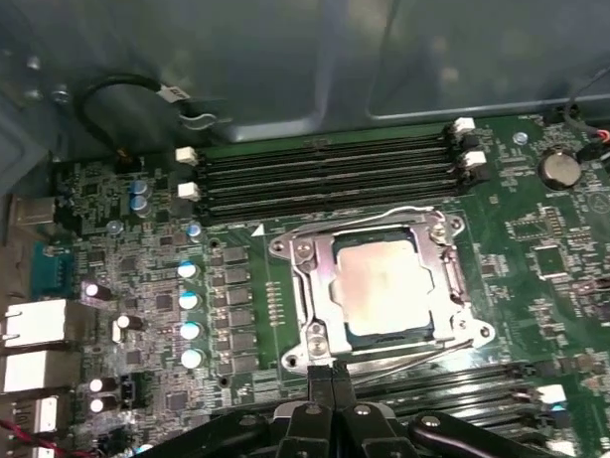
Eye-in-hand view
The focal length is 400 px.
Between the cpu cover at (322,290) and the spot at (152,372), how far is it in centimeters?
9 centimetres

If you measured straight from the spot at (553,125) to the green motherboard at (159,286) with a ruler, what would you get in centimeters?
24 centimetres

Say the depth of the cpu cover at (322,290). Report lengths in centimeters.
19 centimetres

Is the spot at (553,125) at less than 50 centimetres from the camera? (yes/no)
Yes

